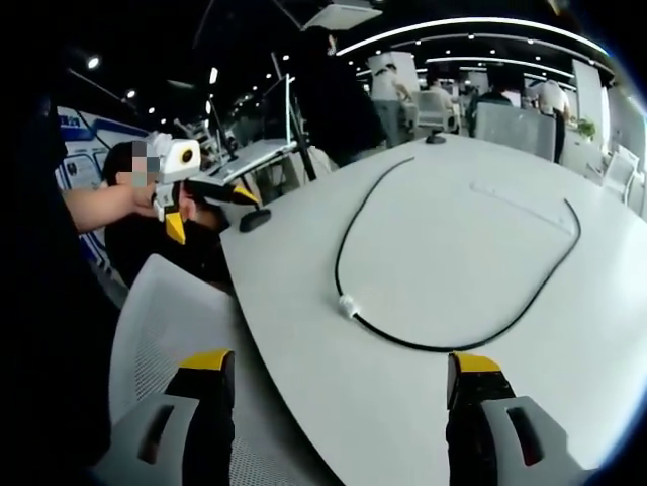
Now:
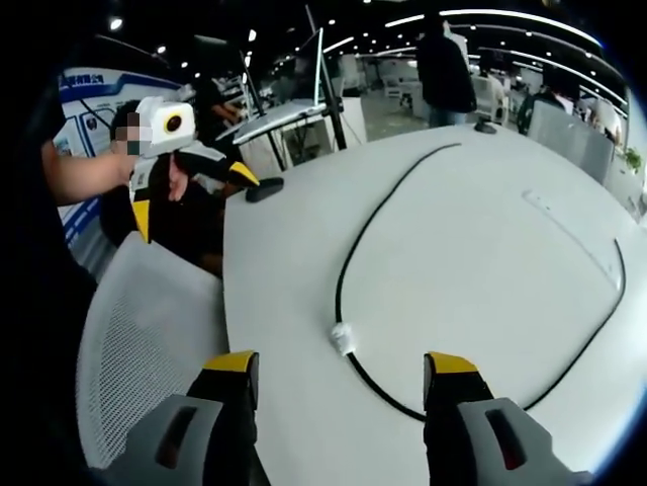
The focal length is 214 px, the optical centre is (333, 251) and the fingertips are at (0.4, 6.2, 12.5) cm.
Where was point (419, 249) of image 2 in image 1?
[391, 238]
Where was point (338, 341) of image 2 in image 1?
[344, 308]
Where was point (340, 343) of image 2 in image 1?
[346, 309]
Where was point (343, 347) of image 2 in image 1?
[349, 311]
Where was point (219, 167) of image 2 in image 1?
[224, 191]
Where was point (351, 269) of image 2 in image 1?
[342, 261]
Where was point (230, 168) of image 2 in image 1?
[234, 191]
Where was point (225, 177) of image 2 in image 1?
[230, 198]
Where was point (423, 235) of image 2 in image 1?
[393, 228]
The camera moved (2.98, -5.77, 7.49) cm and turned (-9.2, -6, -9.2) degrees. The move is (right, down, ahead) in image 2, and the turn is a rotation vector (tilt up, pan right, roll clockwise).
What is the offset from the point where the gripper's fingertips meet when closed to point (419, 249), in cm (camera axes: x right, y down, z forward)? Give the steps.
Match in image 1: (391, 238)
Lens distortion: small
With the camera's turn undone = (391, 238) rotated by (9.2, 6, 9.2) degrees = (422, 214)
Disparity in y = 214 - 249 = -35 px
Pixels from centre = 214 - 251 = -37 px
Depth = (focal length * move down - pixels from centre * move ahead) / disparity = (214 * (-5.77) - (-37) * 7.49) / (-35) = (-1234.78 - (-277.13)) / (-35) = -957.65 / (-35) = 27.4 cm
Right of the camera ~ 11.5 cm
Down from the camera ~ -0.2 cm
From the fingertips = (right, down, depth) - fingertips = (11.5, -0.2, 27.4) - (0.4, 6.2, 12.5) = (11.1, -6.4, 14.9) cm
If I closed now, would that point be between the fingertips? no
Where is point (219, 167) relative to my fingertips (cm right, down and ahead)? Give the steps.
Match in image 1: (224, 191)
Lens distortion: too large to triangulate
Depth ~ 23.9 cm
Right of the camera ~ -15.1 cm
Down from the camera ~ -11.1 cm
From the fingertips = (right, down, depth) - fingertips = (-15.1, -11.1, 23.9) - (0.4, 6.2, 12.5) = (-15.5, -17.3, 11.4) cm
If I closed now, would that point be between the fingertips? no
